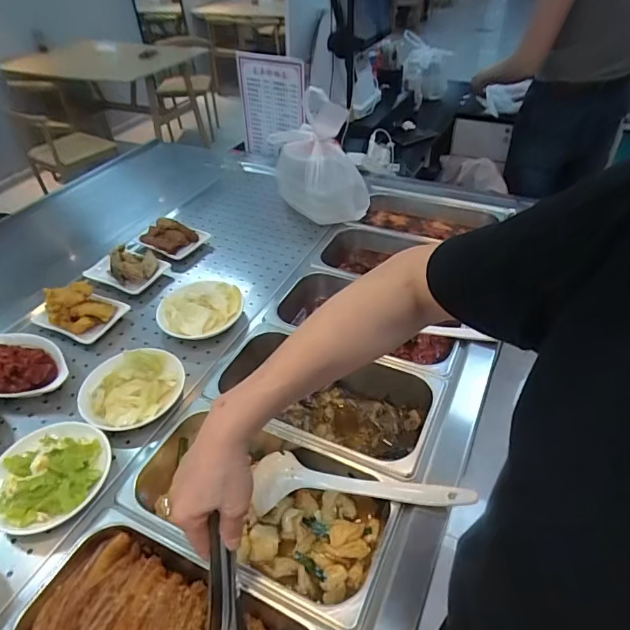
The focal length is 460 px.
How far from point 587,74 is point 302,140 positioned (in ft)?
2.916

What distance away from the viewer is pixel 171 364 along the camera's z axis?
0.696 metres

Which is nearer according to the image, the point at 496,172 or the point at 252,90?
the point at 252,90

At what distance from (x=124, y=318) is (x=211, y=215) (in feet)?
1.229

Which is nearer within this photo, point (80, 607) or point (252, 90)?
point (80, 607)

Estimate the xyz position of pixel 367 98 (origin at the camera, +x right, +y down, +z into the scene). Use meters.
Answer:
(0.173, -0.715, 1.524)

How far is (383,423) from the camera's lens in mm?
707

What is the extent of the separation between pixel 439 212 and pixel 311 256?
1.128 feet

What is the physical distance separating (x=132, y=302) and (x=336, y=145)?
0.541 meters

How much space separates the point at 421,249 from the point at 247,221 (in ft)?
2.310

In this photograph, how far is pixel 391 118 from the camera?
157.1 cm

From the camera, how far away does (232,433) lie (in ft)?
1.303

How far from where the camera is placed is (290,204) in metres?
1.095

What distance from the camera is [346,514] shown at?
1.905ft

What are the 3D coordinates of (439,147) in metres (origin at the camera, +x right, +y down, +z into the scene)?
(0.473, -0.640, 1.761)

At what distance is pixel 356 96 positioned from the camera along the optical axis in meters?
1.383

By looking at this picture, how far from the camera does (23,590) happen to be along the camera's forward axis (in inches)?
19.58

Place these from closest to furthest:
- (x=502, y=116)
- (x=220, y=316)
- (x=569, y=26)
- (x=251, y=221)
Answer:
(x=220, y=316)
(x=251, y=221)
(x=569, y=26)
(x=502, y=116)

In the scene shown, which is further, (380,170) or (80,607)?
(380,170)

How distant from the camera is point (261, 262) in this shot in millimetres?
935

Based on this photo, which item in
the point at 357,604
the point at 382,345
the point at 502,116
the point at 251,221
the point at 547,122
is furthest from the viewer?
the point at 502,116

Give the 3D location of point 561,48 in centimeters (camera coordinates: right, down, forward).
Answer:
(66.6, -72.0, 124.7)

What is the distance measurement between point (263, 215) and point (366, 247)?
26.3 centimetres
